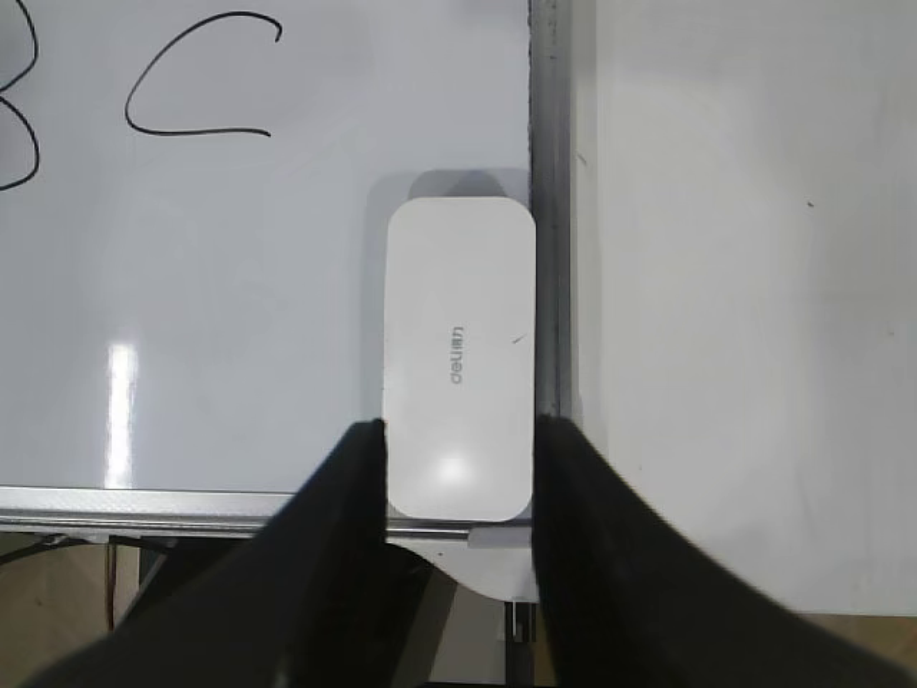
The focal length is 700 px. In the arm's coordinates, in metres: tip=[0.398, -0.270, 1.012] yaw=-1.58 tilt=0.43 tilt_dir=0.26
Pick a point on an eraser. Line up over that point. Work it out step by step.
Eraser: at (459, 316)
Spot straight below the gripper: (496, 377)
Error right in the picture ≈ -0.015 m
Error up in the picture ≈ 0.025 m
Picture right, in the arm's axes = (cos(yaw), sin(yaw)) = (cos(-1.58), sin(-1.58)) = (-0.009, -1.000)
Picture up, in the arm's axes = (-sin(yaw), cos(yaw)) = (1.000, -0.009)
Move = error right × picture right + error up × picture up = -0.015 × (-0.009, -1.000) + 0.025 × (1.000, -0.009) = (0.025, 0.015) m
Target = tip + move = (0.398, -0.270) + (0.025, 0.015) = (0.423, -0.255) m
Length of the move = √(0.025² + 0.015²) = 0.029 m
Lined up already (within 0.02 m)? 0.029 ≥ 0.02, so no
